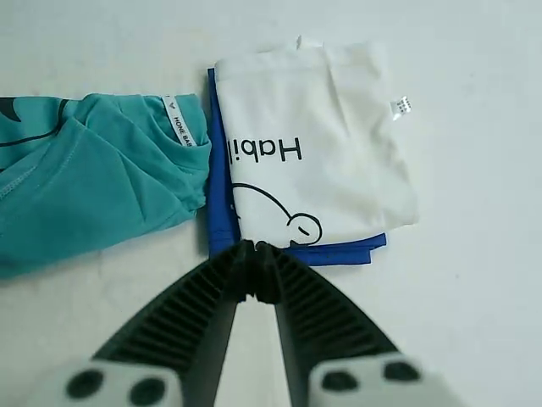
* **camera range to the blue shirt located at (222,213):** 29.2 centimeters
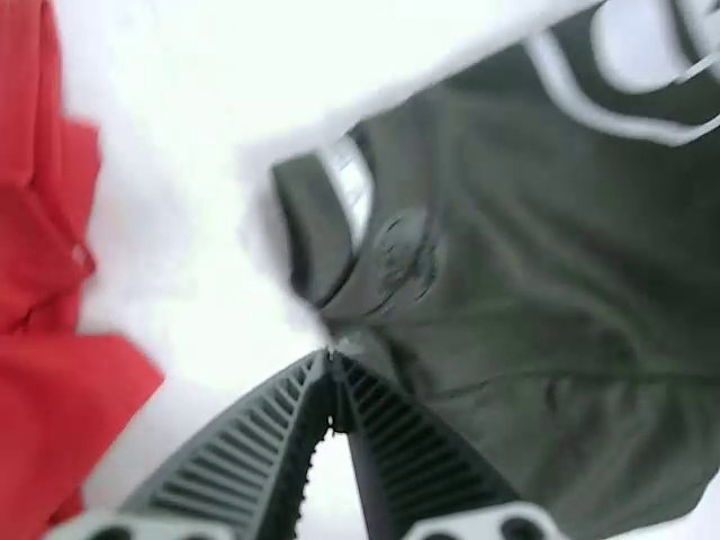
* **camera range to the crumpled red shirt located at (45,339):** 19.5 centimeters
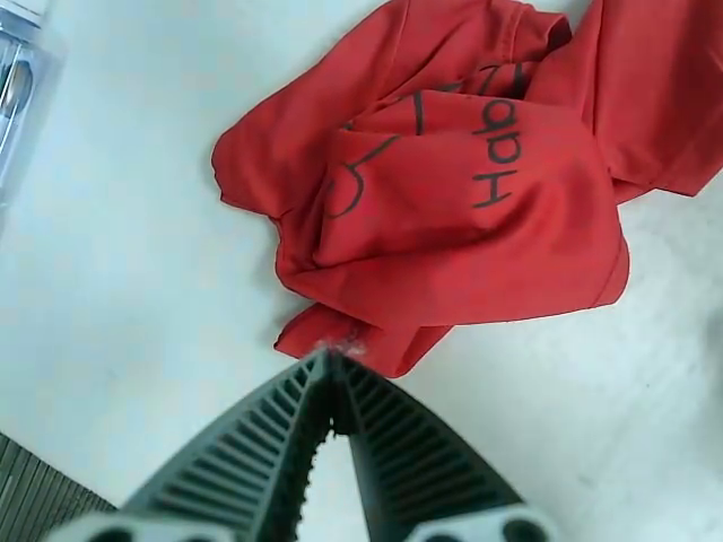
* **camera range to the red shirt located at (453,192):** 20.2 centimeters
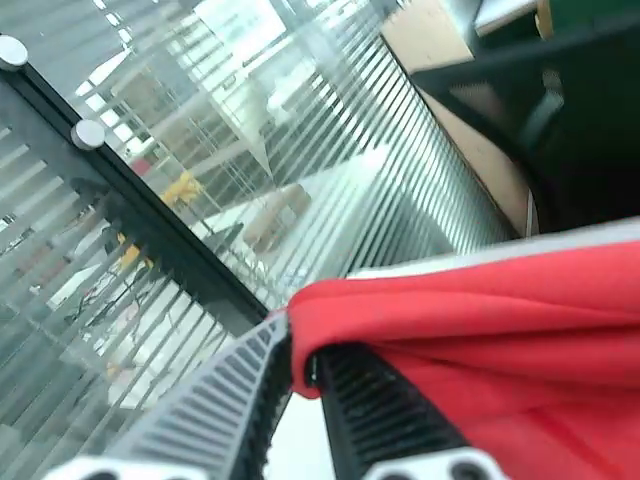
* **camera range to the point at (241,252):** 74.2 centimeters
